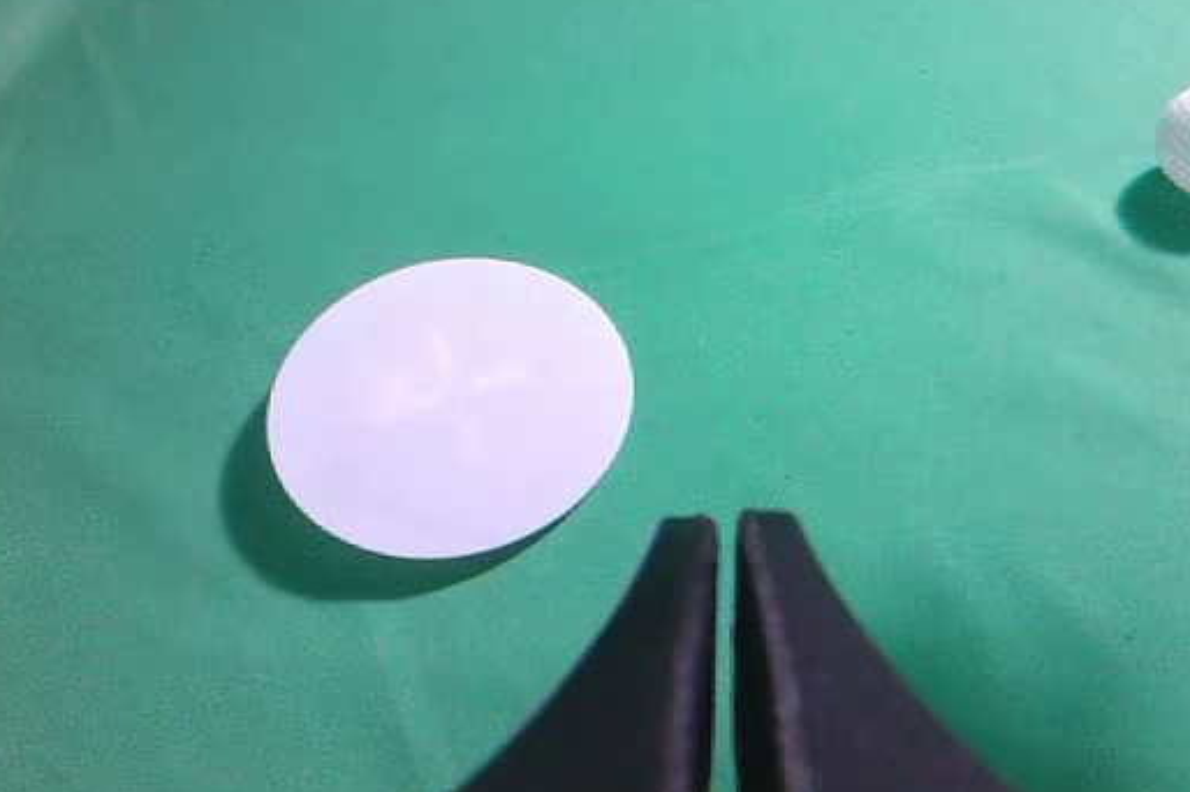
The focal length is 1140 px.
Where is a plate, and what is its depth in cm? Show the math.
Location: (450, 406)
Edge pixels: (267, 409), (630, 409)
Size in the image = 630 - 267 = 363 px
Real size ≈ 11.9 cm
Distance from the camera = focal length × real size / size in the image = 1140 × 11.9 / 363 = 37.4 cm
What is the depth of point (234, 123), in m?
0.498
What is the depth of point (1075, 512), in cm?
33.6
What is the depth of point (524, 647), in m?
0.328
